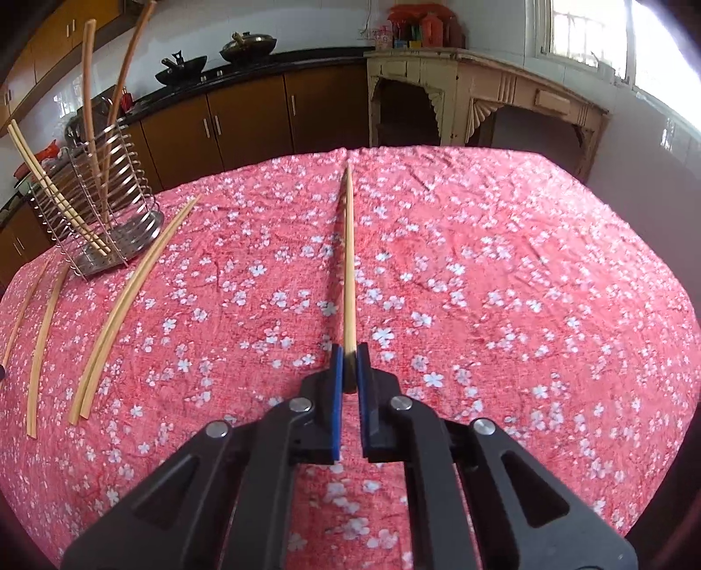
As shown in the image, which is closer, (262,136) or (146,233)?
(146,233)

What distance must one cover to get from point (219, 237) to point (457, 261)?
0.20 metres

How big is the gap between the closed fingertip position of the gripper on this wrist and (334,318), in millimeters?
33

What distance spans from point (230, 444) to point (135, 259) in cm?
24.3

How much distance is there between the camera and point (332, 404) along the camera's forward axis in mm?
75

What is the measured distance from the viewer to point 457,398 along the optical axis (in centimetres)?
11.9

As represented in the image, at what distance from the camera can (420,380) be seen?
5.00 inches

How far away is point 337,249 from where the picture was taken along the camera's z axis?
0.20m

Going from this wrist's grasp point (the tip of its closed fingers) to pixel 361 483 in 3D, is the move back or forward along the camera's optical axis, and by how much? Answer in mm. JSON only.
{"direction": "back", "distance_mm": 35}

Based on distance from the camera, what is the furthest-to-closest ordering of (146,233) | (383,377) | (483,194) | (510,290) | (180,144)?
(180,144) → (483,194) → (146,233) → (510,290) → (383,377)

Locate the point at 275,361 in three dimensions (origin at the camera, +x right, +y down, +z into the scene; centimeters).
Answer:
(-4.0, 4.0, 13.7)

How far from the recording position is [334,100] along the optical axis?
3.504 feet

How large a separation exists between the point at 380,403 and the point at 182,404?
0.368 feet

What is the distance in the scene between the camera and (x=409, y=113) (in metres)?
1.13

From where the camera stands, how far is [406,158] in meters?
0.32

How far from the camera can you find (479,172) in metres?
0.30

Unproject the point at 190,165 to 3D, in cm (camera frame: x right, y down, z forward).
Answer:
(-80.8, -60.9, 109.4)

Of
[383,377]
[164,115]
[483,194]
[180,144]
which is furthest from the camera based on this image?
[180,144]

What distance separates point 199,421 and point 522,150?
5.357 ft

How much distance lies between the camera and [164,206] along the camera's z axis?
0.27 meters

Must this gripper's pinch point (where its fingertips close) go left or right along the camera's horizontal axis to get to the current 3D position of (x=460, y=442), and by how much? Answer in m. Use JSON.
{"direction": "right", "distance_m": 0.030}

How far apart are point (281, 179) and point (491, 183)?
0.817 feet

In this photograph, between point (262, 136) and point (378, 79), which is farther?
point (262, 136)

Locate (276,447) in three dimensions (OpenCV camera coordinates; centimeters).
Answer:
(-1.8, 3.9, 5.5)

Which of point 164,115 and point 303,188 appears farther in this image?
point 164,115

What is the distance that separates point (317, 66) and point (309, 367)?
1310 mm

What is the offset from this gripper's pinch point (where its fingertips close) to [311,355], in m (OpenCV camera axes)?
(-0.021, 0.000, 0.010)
